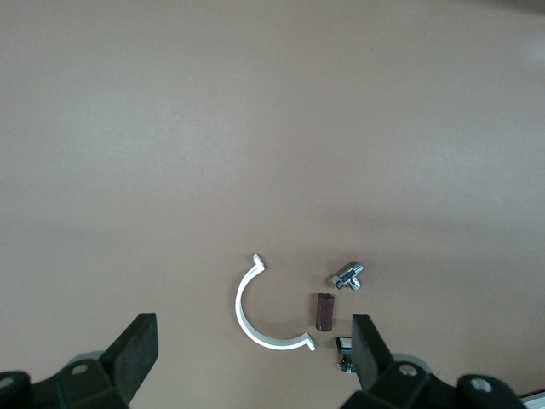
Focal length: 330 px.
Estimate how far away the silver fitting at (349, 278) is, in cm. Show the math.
True span: about 5.7 cm
Opposite edges: (339, 289), (362, 266)
Span in pixels = sqrt((362 - 339)^2 + (289 - 266)^2) = 33 px
Distance = focal length * true span / span in pixels = 330 * 5.7 / 33 = 57.0 cm
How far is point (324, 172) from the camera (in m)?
0.576
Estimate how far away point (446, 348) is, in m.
0.613
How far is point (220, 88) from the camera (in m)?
0.559
